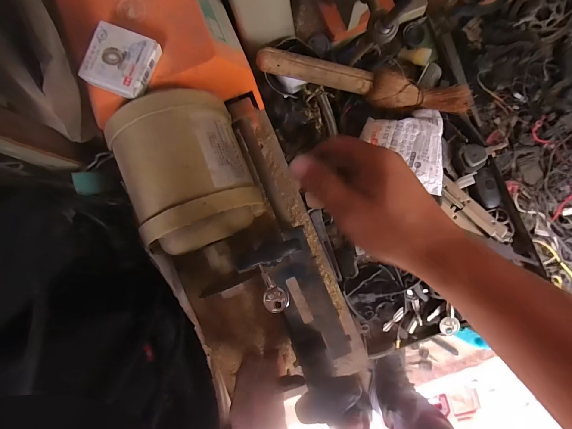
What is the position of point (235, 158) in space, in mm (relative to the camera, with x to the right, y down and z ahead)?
(-43, -47, 255)

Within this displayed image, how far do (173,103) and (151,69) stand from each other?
3.3 cm

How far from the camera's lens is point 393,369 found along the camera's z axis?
0.82 m

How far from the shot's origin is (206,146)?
0.24m

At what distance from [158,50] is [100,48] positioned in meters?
0.04

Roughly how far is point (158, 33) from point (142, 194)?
0.424ft

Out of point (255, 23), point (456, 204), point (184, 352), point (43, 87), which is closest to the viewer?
point (43, 87)

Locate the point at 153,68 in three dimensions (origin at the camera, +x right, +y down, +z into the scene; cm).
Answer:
(-10.4, -11.5, 23.7)

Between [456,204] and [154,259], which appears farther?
[456,204]

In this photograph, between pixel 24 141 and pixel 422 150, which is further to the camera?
pixel 422 150

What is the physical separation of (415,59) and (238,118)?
231 mm

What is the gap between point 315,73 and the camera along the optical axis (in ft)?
1.06

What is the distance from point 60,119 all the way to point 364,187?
22.1 cm

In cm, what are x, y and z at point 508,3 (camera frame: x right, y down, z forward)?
(63.8, -60.6, 86.4)

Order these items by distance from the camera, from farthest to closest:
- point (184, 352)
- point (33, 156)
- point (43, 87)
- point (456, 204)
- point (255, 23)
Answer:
point (456, 204) > point (255, 23) > point (184, 352) > point (33, 156) > point (43, 87)

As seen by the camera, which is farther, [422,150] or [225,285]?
[422,150]

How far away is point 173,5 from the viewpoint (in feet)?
0.82

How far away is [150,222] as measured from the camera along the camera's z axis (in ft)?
0.75

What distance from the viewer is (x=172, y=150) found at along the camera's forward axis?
232mm

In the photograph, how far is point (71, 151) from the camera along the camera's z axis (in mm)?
252

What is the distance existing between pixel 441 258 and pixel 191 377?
0.736 feet

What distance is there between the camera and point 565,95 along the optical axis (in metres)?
0.84

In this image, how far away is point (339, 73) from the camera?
324 millimetres
